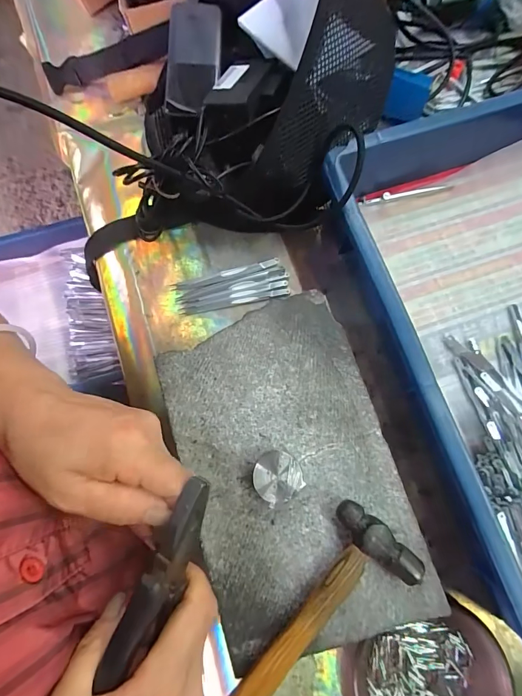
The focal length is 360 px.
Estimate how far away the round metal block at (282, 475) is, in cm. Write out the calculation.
Edges: (260, 455), (295, 495)
Real size across the line of sight ≈ 3.7 cm
Size in pixels = √((295 - 260)² + (495 - 455)²) = 53 px
Distance = focal length × real size / size in pixels = 360 × 3.7 / 53 = 25.1 cm
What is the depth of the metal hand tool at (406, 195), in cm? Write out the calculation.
Edges: (362, 201), (452, 188)
Real size across the line of sight ≈ 9.3 cm
Size in pixels = √((452 - 362)² + (201 - 188)²) = 91 px
Distance = focal length × real size / size in pixels = 360 × 9.3 / 91 = 36.8 cm
